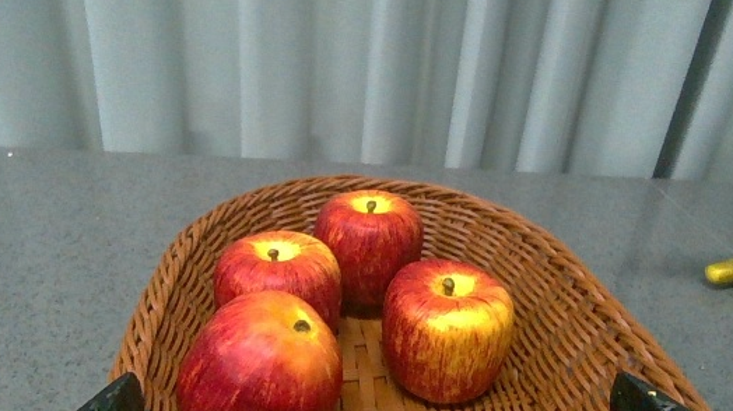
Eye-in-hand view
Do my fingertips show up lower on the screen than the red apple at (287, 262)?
Yes.
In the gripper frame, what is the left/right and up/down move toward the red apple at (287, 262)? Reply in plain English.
The in-plane displacement from the gripper axis to the red apple at (287, 262) amounts to 2.4 cm to the left and 7.7 cm down.
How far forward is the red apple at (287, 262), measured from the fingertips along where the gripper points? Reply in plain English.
To be level with the red apple at (287, 262), the gripper must still advance 17.9 cm.
